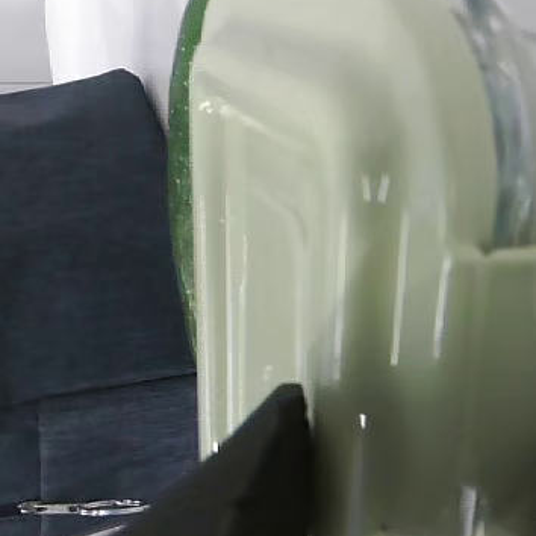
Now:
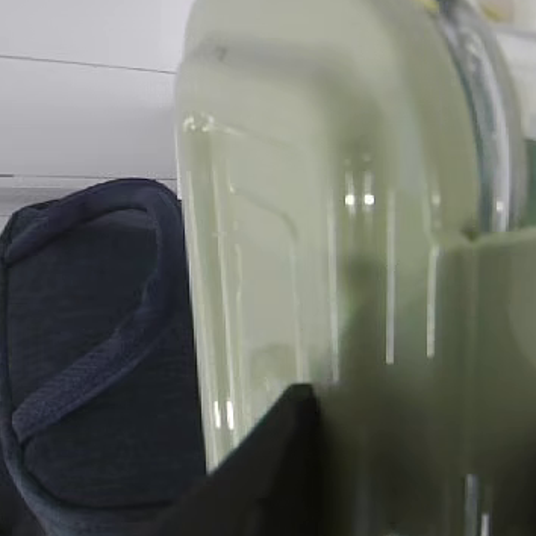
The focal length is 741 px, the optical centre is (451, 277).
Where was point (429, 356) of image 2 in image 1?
moved
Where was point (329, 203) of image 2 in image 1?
moved
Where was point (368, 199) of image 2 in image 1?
moved
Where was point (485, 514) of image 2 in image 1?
moved
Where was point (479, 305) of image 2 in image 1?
moved
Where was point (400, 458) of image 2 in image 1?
moved
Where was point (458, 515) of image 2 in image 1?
moved
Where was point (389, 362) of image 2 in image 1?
moved
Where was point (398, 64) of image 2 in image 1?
moved
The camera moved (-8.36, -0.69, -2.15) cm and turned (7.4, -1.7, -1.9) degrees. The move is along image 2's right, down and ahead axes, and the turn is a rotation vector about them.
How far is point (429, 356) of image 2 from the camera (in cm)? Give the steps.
Same point in image 1: it moved, so can't triangulate
Depth ≈ 9.3 cm
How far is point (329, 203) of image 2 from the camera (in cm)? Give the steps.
Same point in image 1: it moved, so can't triangulate
Depth ≈ 9.7 cm
